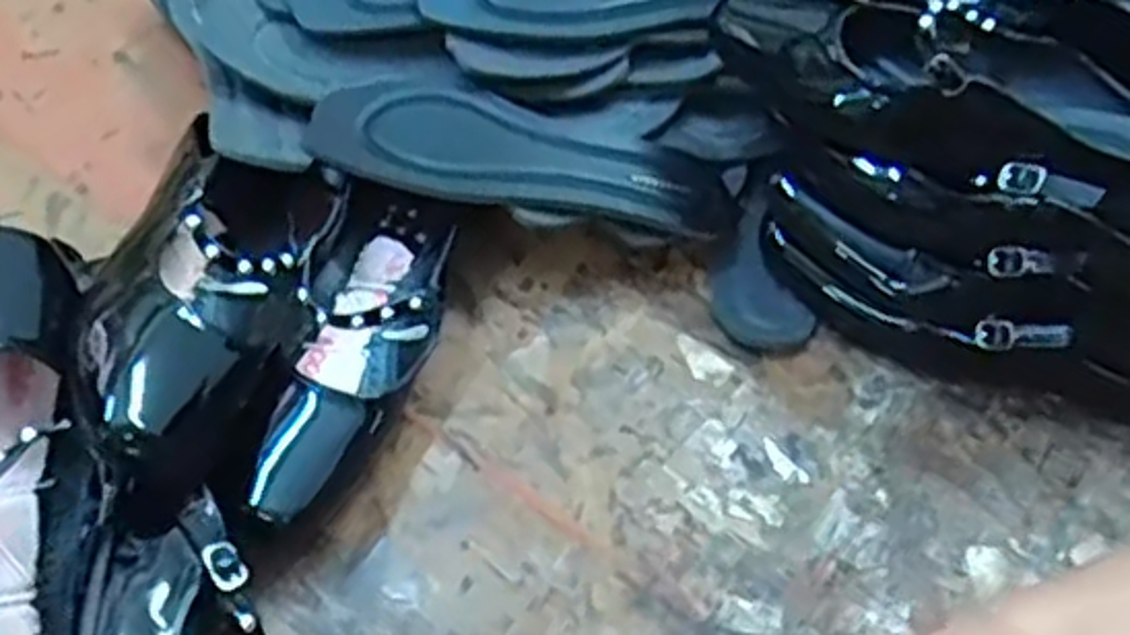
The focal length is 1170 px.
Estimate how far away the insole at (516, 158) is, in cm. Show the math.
Edges: (306, 129), (730, 197)
Real size parallel to the image plane ≈ 22.5 cm
Size in the image = sqrt((730 - 306)^2 + (197 - 129)^2) = 429 px
Depth = focal length * real size / size in the image = 1170 * 22.5 / 429 = 61.4 cm
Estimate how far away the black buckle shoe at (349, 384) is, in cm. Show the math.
Edges: (394, 203), (287, 523)
Real size parallel to the image plane ≈ 16.2 cm
Size in the image = sqrt((394 - 287)^2 + (523 - 203)^2) = 337 px
Depth = focal length * real size / size in the image = 1170 * 16.2 / 337 = 56.2 cm
